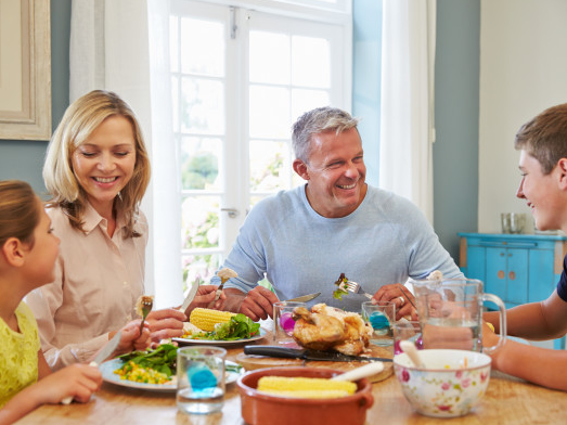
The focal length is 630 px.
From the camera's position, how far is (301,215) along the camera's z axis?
2328mm

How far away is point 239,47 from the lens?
380 cm

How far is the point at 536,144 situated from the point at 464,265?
2866 mm

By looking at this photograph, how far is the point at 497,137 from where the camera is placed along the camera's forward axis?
4.54m

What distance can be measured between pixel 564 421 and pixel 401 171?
10.1 ft

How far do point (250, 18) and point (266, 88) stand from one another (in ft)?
1.40

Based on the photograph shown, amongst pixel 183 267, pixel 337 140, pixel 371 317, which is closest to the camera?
pixel 371 317

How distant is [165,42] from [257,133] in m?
0.98

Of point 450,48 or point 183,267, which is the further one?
point 450,48

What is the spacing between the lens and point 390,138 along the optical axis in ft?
13.3

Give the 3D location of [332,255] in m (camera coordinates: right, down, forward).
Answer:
(0.17, 0.15, 2.23)

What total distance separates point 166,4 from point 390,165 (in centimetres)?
173

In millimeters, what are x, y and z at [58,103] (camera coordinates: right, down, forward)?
(-1063, -514, 2963)

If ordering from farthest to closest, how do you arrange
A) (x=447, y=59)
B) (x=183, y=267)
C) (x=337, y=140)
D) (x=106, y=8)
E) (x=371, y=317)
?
(x=447, y=59)
(x=183, y=267)
(x=106, y=8)
(x=337, y=140)
(x=371, y=317)

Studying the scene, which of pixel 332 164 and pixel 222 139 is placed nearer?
pixel 332 164

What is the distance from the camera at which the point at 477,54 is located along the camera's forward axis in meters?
4.62

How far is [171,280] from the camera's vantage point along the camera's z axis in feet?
10.4

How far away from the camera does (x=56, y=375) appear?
1.15 meters

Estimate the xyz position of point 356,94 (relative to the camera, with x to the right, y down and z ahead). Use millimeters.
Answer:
(495, -801, 4284)

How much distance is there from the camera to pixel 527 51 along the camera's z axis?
4.36m

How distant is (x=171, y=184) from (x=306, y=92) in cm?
137

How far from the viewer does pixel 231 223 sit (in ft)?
12.4

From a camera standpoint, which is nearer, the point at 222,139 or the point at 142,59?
the point at 142,59
